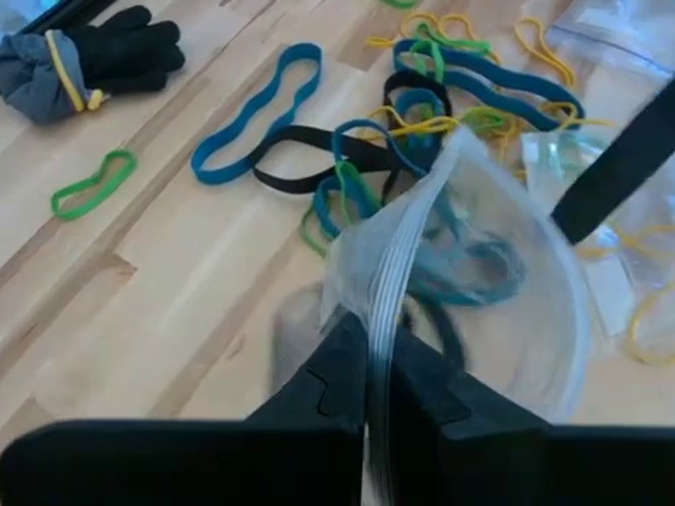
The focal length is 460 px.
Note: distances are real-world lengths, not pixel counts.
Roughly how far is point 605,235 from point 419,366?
300mm

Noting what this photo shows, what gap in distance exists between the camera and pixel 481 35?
16.52 inches

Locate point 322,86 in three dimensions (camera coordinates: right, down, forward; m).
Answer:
(-0.013, -0.142, 0.390)

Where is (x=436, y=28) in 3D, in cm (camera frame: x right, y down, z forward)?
(9.0, -20.6, 42.3)

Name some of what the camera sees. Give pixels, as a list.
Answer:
- clear plastic bag (474, 267)

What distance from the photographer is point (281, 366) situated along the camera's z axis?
279 millimetres

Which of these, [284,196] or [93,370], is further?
[284,196]

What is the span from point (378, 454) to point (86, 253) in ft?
0.98

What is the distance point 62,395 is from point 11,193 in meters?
0.17

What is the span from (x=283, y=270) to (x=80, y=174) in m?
0.19

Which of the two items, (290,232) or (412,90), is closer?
(290,232)

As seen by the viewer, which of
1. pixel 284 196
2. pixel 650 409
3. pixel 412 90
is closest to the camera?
pixel 650 409

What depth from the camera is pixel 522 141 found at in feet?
1.15

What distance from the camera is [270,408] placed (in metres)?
0.06

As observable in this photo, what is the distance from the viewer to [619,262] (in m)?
0.31

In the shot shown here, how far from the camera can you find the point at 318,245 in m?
0.32

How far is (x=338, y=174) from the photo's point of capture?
317 mm

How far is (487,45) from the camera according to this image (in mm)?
401
